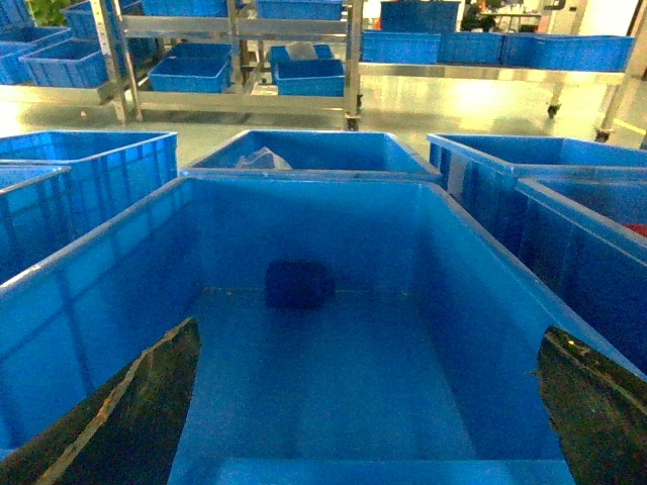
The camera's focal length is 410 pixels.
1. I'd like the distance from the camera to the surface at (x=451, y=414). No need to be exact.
about 14 in
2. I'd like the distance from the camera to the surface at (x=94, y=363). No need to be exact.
about 12 in
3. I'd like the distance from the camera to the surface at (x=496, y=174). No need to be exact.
about 23 in
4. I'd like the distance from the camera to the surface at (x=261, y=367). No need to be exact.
about 17 in
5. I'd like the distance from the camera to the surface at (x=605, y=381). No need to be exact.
about 3 in
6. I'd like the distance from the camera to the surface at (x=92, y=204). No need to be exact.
about 24 in
